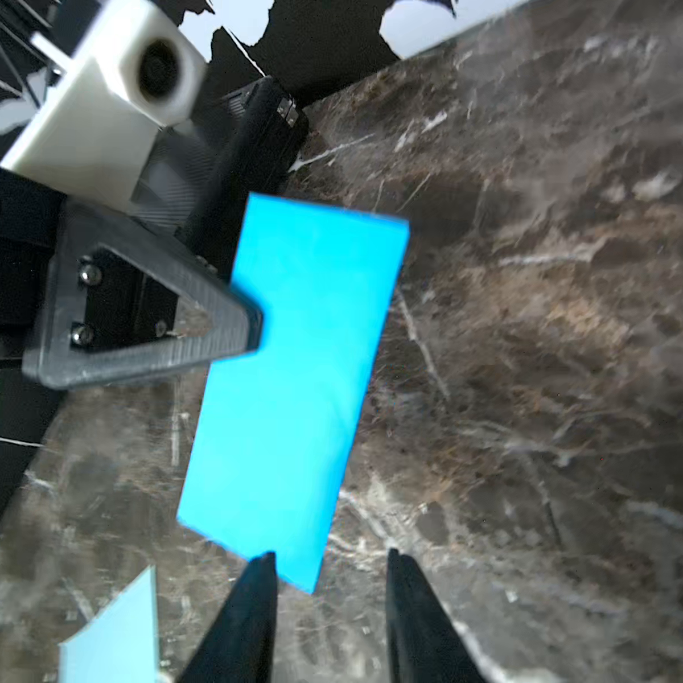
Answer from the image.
Measured only along the gripper's pointing direction, how far away from the fingertips is the light blue paper near column 109, row 650?
A: 0.05 meters B: 0.10 meters C: 0.01 meters D: 0.02 meters
Answer: B
Left or right: which way must the jaws travel to line up with the light blue paper near column 109, row 650?
A: right B: left
Answer: B
Per the end effector's camera, does it need to go up or down to point at the light blue paper near column 109, row 650?
A: up B: down
Answer: B
